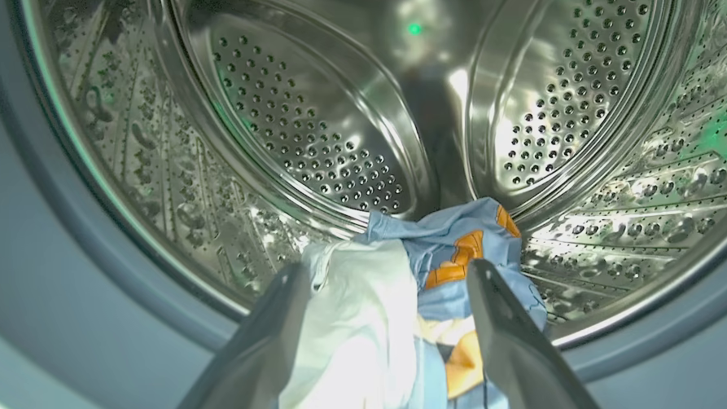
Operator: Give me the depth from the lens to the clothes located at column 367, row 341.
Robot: Maybe 18.1 cm.
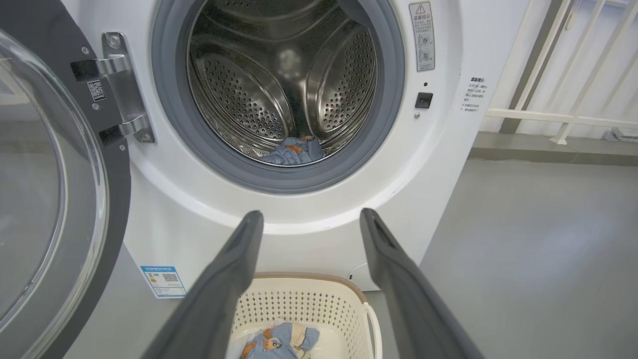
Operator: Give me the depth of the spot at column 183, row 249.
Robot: Maybe 43.4 cm.
